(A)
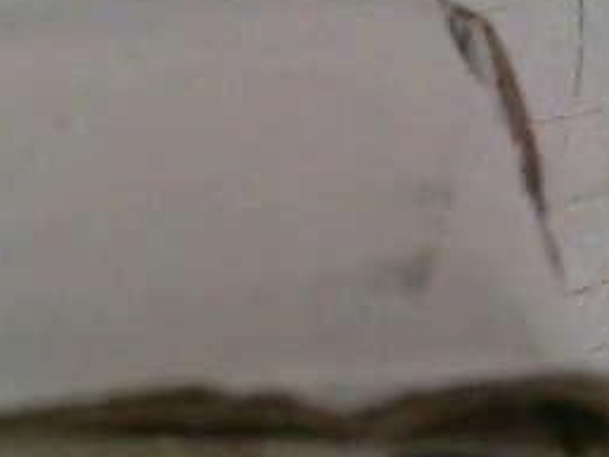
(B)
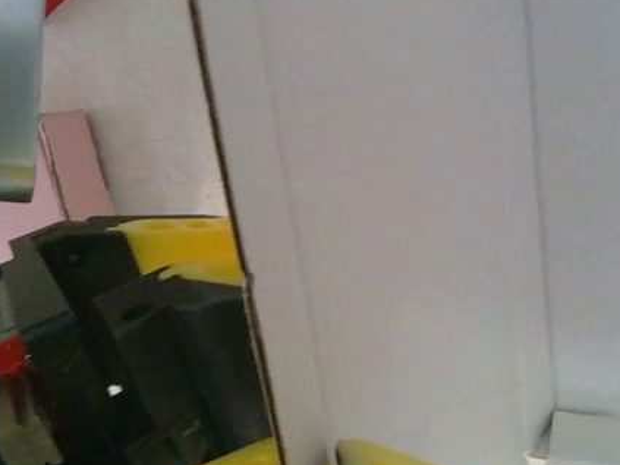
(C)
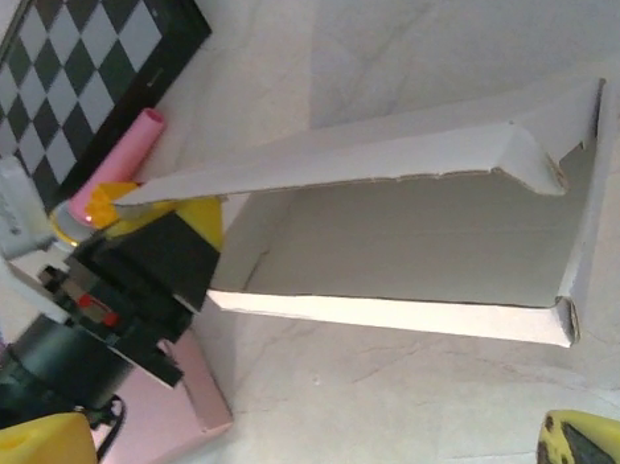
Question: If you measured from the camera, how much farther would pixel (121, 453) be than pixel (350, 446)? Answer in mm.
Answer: Something like 107 mm.

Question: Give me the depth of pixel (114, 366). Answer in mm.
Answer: It's roughly 258 mm from the lens.

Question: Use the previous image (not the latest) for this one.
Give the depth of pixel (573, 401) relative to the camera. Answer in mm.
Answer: I'd estimate 233 mm.

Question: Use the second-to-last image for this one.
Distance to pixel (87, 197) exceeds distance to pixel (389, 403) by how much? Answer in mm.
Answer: by 174 mm

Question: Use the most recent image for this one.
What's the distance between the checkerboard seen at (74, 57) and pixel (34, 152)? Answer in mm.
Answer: The distance is about 118 mm.

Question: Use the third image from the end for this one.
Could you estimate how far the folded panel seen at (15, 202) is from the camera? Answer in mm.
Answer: About 106 mm.

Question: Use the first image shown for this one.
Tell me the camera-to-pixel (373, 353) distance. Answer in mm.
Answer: I'd say 112 mm.

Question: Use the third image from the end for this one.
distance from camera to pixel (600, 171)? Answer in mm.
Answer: 142 mm.

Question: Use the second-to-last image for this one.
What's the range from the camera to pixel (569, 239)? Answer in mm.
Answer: That's 218 mm.

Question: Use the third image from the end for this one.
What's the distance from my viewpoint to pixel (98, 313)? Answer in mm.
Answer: 104 mm.

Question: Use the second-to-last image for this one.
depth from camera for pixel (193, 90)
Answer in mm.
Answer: Around 275 mm.

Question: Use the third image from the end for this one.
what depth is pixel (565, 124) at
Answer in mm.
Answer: Approximately 139 mm.

